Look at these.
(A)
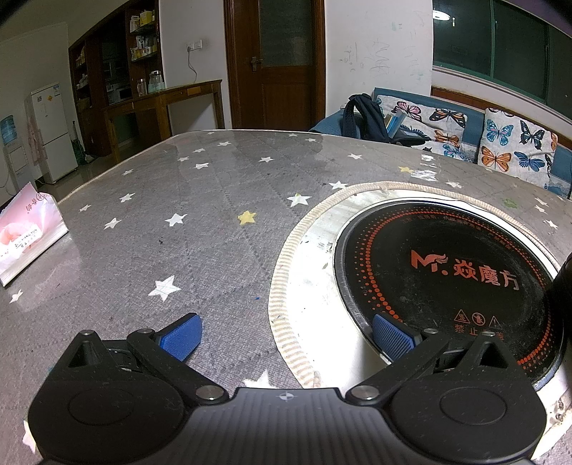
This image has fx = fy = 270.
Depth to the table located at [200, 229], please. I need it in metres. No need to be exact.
~0.23m
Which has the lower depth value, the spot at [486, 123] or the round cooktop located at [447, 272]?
the round cooktop located at [447, 272]
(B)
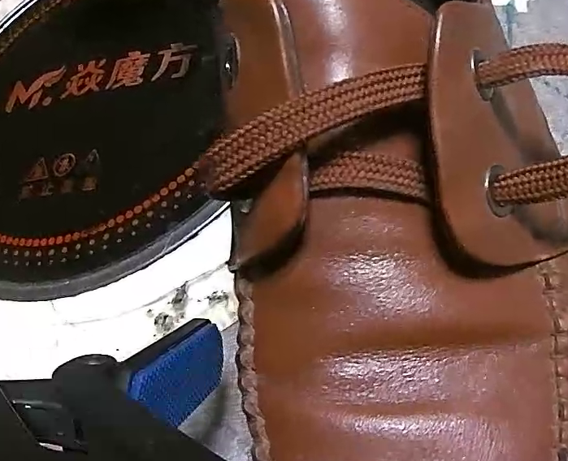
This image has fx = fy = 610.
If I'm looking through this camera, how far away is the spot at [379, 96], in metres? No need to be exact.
~0.11m
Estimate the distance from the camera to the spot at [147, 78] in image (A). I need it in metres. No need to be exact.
~2.15m
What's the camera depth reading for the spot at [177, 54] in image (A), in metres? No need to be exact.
~1.81m
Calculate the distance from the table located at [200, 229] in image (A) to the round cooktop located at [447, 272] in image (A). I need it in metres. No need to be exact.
~0.21m
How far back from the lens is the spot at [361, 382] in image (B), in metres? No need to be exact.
~0.11m
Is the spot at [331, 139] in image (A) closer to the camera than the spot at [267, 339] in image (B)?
no
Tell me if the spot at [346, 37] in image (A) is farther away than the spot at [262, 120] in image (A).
no
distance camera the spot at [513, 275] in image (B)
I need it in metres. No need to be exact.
~0.11m
